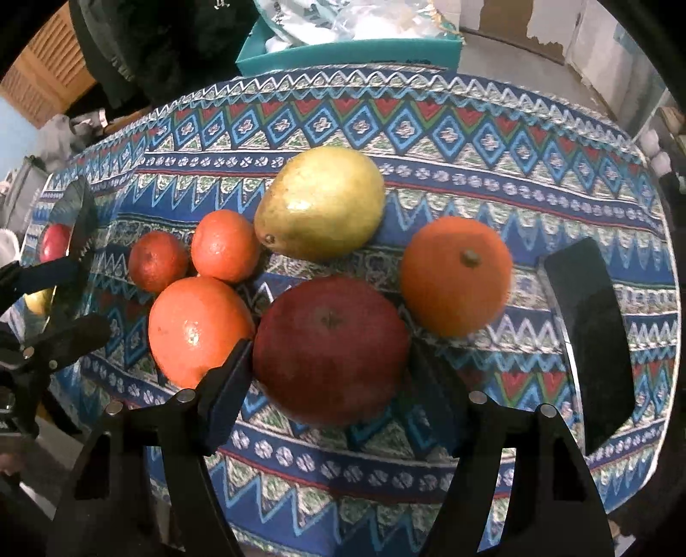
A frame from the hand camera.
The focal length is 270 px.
Question: In pixel coordinates with the origin at the top-left and y increasing downward, which has the larger y value: the yellow-green mango or the red apple?
Answer: The red apple.

Question: Scanning the photo bottom row first and moving up, which gets encountered earlier, the yellow-green mango or the red apple?
Answer: The red apple.

Question: To switch this shot from landscape to portrait, suppose you rotate it a quarter turn to the left, counterclockwise. Would the yellow-green mango then sit above or below the stemmed orange @ (454, 274)?
Answer: Below.

Question: If the red apple were spun around to face directly away from the stemmed orange @ (454, 274), which side of the picture would it be facing, left or right?
Answer: Left.

